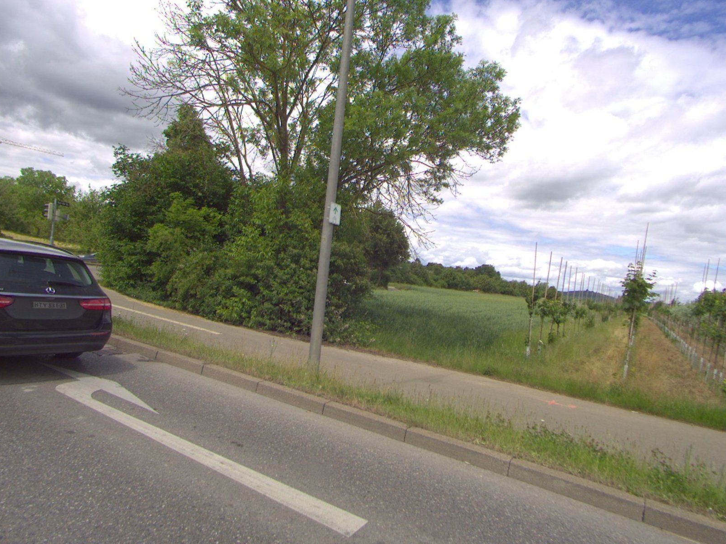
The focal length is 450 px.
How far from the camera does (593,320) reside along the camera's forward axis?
3073 centimetres

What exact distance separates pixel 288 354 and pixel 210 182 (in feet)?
31.5

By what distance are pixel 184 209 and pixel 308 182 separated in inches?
172

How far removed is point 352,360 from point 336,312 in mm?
2795

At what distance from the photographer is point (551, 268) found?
50.2ft

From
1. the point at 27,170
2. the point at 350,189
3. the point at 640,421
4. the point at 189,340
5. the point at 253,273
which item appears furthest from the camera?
the point at 27,170

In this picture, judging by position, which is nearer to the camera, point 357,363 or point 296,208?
point 357,363

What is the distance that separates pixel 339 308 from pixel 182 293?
4.79 metres

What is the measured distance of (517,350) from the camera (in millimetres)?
14594

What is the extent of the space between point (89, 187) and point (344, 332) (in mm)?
52244

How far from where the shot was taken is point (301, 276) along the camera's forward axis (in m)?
13.3

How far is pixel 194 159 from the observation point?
1707 centimetres

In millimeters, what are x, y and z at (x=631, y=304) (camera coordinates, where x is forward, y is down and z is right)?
(13206, 914, 7825)

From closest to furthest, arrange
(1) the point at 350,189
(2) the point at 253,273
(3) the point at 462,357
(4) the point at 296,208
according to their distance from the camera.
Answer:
1. (3) the point at 462,357
2. (2) the point at 253,273
3. (4) the point at 296,208
4. (1) the point at 350,189

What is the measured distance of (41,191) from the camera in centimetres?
5940

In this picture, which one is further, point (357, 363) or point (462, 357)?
point (462, 357)

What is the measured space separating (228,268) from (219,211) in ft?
14.2

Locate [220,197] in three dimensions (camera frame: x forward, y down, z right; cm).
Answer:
(1726, -275, -551)

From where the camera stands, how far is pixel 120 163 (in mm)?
17815

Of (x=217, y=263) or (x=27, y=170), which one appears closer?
(x=217, y=263)

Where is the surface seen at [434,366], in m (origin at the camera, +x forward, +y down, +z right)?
(11.50, 2.35, 1.83)

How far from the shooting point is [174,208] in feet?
48.1

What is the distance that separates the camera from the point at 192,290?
46.5ft
